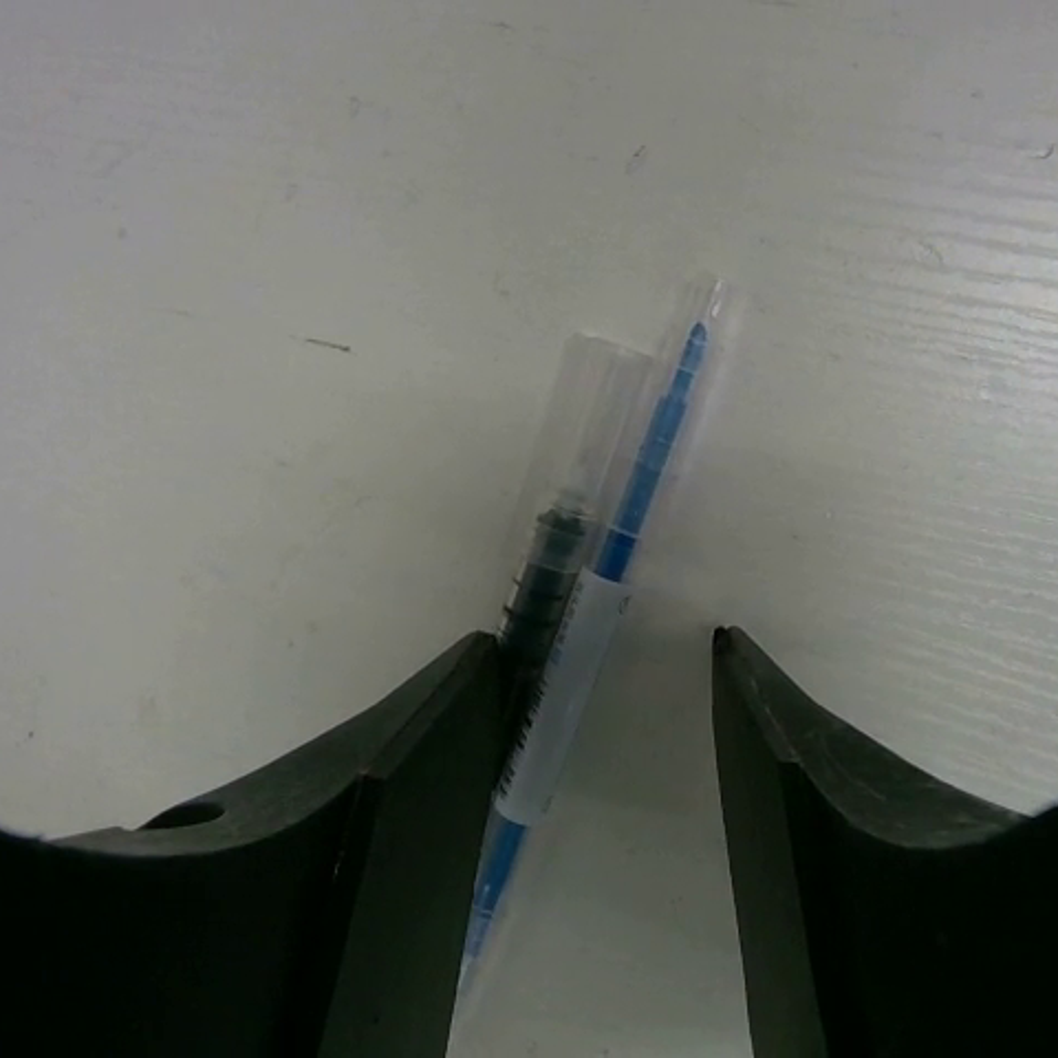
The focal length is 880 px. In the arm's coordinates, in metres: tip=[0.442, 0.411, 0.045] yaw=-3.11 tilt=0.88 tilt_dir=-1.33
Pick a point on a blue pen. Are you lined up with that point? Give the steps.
Blue pen: at (600, 596)
Spot straight below the gripper: (612, 644)
Error right in the image ≈ -0.002 m
Error up in the image ≈ 0.009 m
Image right, in the arm's axes = (cos(yaw), sin(yaw)) = (cos(-3.11), sin(-3.11)) = (-1.000, -0.032)
Image up, in the arm's axes = (-sin(yaw), cos(yaw)) = (0.032, -1.000)
Move = error right × image right + error up × image up = -0.002 × (-1.000, -0.032) + 0.009 × (0.032, -1.000) = (0.002, -0.009) m
Target = tip + move = (0.442, 0.411) + (0.002, -0.009) = (0.444, 0.402) m
Distance to move = √(0.002² + (-0.009)²) = 0.009 m
Lined up (within 0.02 m)? 0.009 < 0.02, so yes
